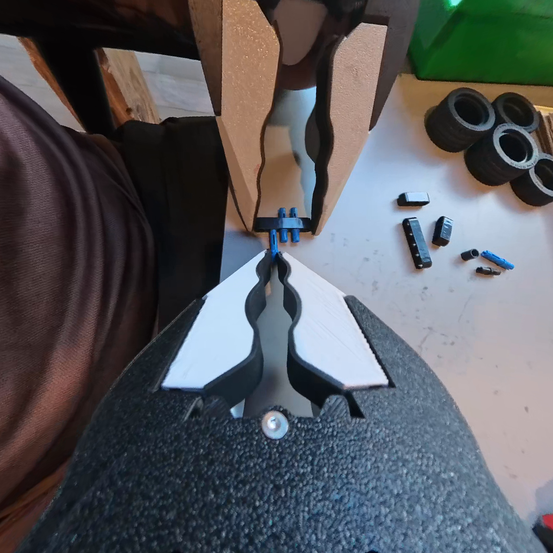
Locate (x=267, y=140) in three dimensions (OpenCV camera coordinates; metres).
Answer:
(-0.007, -0.103, 0.176)

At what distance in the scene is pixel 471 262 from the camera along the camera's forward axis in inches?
7.02

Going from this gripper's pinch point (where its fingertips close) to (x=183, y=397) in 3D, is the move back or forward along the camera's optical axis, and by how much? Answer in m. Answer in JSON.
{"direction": "back", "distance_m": 0.092}

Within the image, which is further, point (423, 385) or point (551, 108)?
point (551, 108)

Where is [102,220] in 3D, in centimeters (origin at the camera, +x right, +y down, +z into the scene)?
(-11.9, -3.8, 15.8)

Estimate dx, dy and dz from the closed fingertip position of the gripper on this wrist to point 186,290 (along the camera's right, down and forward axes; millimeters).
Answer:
(-87, 28, 72)

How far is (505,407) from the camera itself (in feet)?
0.513

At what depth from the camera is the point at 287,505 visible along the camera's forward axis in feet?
0.133

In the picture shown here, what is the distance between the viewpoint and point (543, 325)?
0.175 metres

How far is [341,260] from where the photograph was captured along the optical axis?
0.163 meters

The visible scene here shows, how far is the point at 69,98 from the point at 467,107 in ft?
1.422

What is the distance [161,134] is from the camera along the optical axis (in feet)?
0.879

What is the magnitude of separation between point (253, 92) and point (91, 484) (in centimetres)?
14.4

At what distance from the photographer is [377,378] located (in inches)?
2.60

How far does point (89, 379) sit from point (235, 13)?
0.202 meters

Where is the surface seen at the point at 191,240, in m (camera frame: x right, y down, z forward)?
(-0.087, -0.037, 0.236)

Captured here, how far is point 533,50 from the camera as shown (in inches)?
7.72

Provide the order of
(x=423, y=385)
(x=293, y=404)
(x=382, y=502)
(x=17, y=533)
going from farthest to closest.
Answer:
(x=17, y=533) → (x=293, y=404) → (x=423, y=385) → (x=382, y=502)

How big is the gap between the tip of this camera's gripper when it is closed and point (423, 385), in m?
0.107

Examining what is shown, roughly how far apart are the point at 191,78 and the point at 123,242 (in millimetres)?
1172

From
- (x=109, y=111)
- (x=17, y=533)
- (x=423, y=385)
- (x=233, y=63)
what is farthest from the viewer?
(x=109, y=111)

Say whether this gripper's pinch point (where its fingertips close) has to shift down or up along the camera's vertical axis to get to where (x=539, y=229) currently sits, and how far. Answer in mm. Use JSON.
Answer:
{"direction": "up", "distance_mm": 26}

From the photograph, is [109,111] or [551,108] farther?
[109,111]

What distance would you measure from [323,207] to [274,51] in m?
0.076

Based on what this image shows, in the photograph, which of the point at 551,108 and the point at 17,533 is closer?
the point at 17,533

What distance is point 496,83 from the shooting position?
9.02 inches

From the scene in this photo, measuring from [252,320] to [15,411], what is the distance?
5.13 inches
